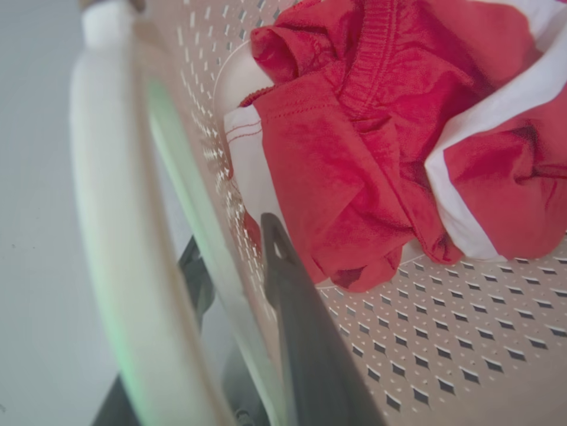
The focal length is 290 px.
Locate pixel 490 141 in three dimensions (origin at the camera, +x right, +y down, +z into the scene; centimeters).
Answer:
(13.3, -4.6, 20.0)

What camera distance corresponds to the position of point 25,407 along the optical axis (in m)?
0.319

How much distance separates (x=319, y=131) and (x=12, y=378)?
453 millimetres

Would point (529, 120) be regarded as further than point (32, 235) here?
No

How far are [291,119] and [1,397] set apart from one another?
1.556 feet

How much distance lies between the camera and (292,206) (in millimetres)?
186

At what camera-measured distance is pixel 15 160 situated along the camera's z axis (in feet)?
0.840

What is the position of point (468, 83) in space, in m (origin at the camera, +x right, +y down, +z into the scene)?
(0.118, -0.083, 0.196)

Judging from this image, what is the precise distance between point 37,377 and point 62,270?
0.499 feet

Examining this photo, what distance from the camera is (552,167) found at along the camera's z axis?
20.5cm

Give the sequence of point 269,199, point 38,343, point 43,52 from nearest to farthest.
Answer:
point 269,199 < point 43,52 < point 38,343

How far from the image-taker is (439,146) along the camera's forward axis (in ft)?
0.660

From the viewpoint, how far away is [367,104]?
0.660 ft

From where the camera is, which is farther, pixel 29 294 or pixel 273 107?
pixel 29 294

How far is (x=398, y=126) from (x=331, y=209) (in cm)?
7.6

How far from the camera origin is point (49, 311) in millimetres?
301

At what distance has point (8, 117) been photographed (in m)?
0.245

